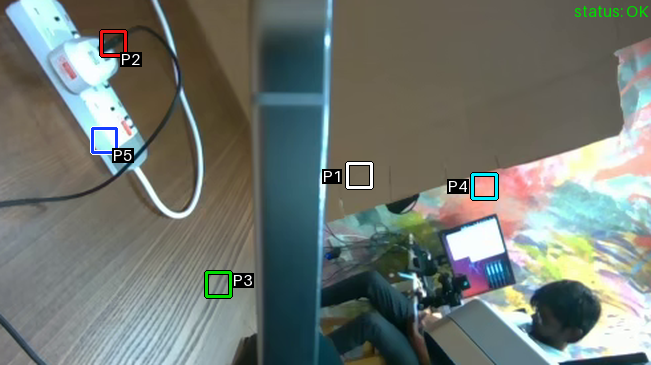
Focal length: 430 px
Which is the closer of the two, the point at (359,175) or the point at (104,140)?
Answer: point at (104,140)
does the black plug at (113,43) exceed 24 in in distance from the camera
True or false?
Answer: false
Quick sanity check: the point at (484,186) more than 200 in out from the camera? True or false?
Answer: false
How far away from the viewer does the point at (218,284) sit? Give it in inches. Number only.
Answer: 24.5
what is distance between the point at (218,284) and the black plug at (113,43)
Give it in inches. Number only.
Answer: 13.9
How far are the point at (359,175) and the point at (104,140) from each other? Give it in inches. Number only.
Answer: 21.7
